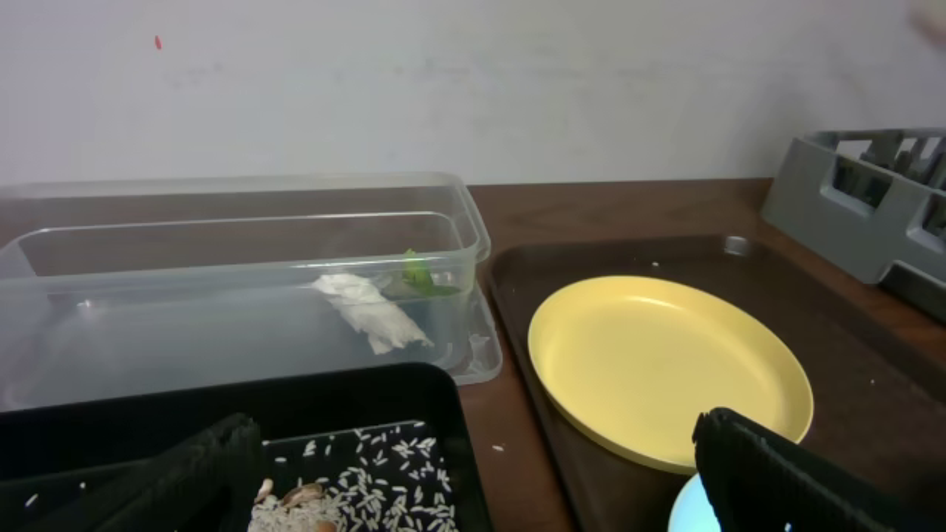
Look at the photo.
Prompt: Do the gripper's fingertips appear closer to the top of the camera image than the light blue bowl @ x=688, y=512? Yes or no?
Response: Yes.

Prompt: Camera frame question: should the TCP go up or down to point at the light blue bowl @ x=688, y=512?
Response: Down.

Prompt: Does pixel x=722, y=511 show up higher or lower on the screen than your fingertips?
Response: Lower.

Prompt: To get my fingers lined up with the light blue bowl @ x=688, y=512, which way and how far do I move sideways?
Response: 93 mm right.

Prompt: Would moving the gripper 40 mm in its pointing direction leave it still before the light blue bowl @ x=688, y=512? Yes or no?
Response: Yes.

